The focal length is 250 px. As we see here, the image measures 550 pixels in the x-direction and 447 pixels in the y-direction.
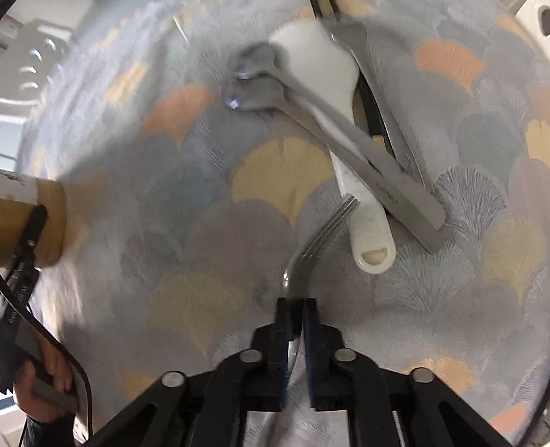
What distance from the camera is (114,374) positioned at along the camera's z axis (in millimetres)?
178

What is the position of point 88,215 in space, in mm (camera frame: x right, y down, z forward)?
(-183, -11, 197)

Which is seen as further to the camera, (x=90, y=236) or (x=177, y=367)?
(x=90, y=236)

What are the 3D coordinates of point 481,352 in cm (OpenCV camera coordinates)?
(14.8, 9.0, 11.6)

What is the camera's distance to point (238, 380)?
64 millimetres

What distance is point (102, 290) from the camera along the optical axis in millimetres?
185

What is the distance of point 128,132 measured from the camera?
19.4 cm

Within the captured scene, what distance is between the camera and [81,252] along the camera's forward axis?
196mm

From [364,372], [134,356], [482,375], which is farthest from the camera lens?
[134,356]

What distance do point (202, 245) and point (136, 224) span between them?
0.07 meters

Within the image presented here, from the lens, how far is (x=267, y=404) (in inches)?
2.48

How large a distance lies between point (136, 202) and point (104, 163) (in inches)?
2.78

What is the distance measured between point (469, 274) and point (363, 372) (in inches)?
4.66

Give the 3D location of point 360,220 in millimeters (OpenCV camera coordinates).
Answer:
(49, -2, 139)

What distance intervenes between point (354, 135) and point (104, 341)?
0.28m

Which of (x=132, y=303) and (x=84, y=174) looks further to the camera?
(x=84, y=174)

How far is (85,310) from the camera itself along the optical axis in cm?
19.1

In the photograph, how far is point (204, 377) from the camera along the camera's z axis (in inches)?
2.73

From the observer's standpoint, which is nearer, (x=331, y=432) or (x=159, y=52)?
(x=331, y=432)

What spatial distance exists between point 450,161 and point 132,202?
9.43 inches

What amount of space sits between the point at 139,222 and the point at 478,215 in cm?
24.7

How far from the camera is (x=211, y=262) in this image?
0.16 meters

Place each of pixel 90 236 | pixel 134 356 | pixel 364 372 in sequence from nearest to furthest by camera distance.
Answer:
pixel 364 372 → pixel 134 356 → pixel 90 236
